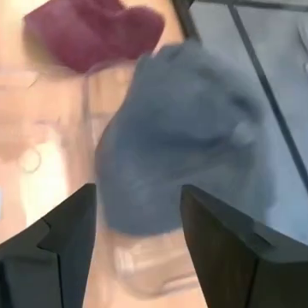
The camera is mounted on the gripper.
- To get my fingers lined up with the grey hat @ (185, 146), which way and how far do I move sideways? In cm, please. Number only. Use signs: + is right.
= 5.3
